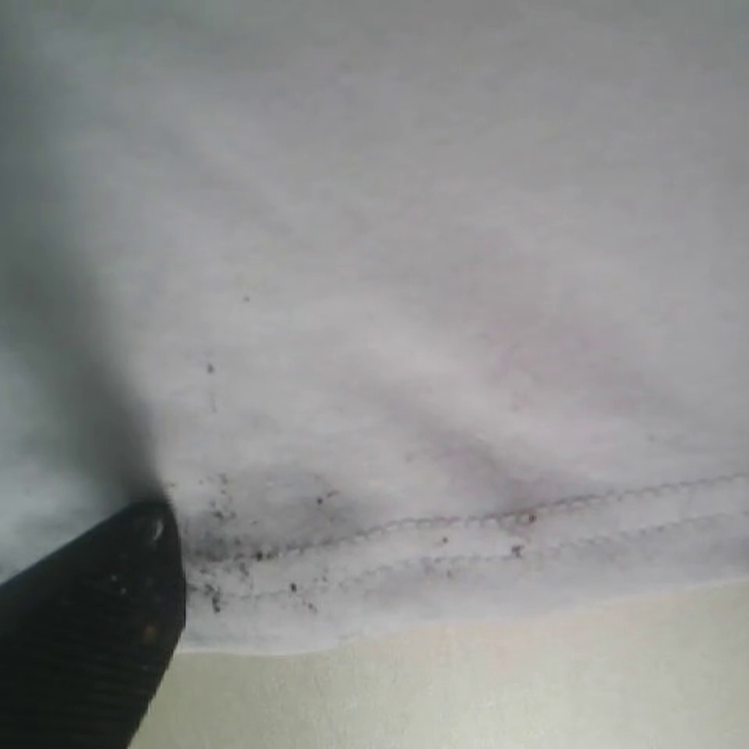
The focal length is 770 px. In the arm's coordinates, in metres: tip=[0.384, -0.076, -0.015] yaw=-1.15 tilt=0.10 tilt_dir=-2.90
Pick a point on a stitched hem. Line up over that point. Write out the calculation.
Stitched hem: pixel (503, 539)
Going straight down, the gripper lands at: (494, 555)
Offset right in the image ≈ 0.002 m
Offset up in the image ≈ 0.002 m
Image right, in the arm's axes = (cos(yaw), sin(yaw)) = (cos(-1.15), sin(-1.15)) = (0.408, -0.913)
Image up, in the arm's axes = (-sin(yaw), cos(yaw)) = (0.913, 0.408)
Move = offset right × image right + offset up × image up = 0.002 × (0.408, -0.913) + 0.002 × (0.913, 0.408) = (0.003, -0.001) m
Goal = tip + move = (0.384, -0.076) + (0.003, -0.001) = (0.387, -0.077) m
Distance to move = √(0.003² + (-0.001)²) = 0.003 m
Lined up before the move (within 0.02 m)? 0.003 < 0.02, so yes
